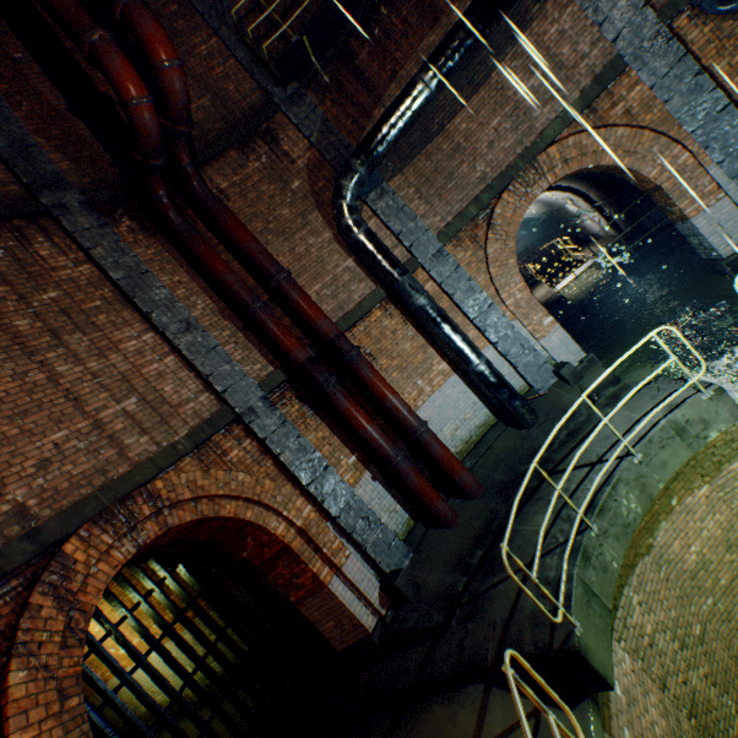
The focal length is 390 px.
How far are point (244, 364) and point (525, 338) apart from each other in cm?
639

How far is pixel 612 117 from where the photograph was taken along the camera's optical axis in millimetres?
7913

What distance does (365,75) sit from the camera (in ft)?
30.0

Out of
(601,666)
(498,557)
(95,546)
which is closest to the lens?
(601,666)

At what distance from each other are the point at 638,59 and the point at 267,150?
306 inches

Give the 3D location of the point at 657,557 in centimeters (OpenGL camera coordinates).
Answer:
(458, -298, -614)

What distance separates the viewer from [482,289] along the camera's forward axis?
9.43 meters

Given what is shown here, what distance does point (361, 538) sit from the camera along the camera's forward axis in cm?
720

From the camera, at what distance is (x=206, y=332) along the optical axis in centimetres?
752

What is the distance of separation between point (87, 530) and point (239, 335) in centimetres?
424

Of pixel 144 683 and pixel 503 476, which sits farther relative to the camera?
pixel 144 683

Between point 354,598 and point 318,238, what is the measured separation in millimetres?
7517

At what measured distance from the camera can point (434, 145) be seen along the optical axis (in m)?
9.15

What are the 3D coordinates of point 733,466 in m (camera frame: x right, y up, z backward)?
(5.96, -1.59, -6.29)

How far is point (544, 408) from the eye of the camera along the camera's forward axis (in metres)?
8.95

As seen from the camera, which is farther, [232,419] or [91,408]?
[232,419]

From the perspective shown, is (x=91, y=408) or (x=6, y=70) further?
(x=6, y=70)

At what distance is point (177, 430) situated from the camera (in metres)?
6.52

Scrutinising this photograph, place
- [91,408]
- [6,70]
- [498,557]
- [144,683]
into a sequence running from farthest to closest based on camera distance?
[144,683]
[6,70]
[498,557]
[91,408]

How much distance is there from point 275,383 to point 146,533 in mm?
3356

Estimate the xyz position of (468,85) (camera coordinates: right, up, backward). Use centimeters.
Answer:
(223, 634, -868)

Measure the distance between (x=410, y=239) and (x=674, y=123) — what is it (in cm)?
558

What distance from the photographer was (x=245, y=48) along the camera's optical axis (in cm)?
907
